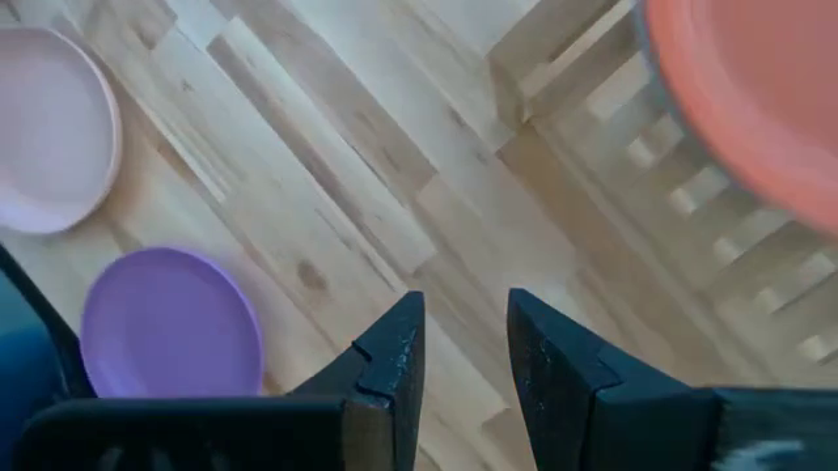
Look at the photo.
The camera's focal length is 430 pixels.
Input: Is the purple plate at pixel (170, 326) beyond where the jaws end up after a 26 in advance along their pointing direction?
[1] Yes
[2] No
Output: 2
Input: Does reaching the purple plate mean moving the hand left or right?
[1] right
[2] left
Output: 2
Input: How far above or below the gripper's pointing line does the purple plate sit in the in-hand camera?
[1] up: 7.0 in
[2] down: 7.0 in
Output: 2
